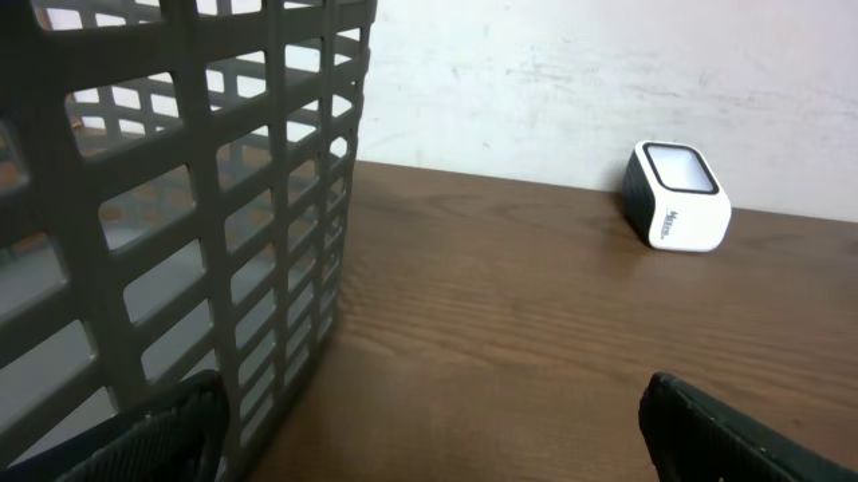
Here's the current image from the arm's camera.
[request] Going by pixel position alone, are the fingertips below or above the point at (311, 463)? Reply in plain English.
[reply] In the frame, the fingertips are above the point at (311, 463).
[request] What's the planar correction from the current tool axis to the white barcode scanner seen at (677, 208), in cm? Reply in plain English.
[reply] To line the gripper up with the white barcode scanner seen at (677, 208) in its own frame, it should move 25.9 centimetres right and 9.6 centimetres down.
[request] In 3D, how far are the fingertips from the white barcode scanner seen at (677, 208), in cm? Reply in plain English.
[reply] The Euclidean distance from the gripper fingertips to the white barcode scanner seen at (677, 208) is 44.8 centimetres.
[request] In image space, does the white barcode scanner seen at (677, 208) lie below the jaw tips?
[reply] No.
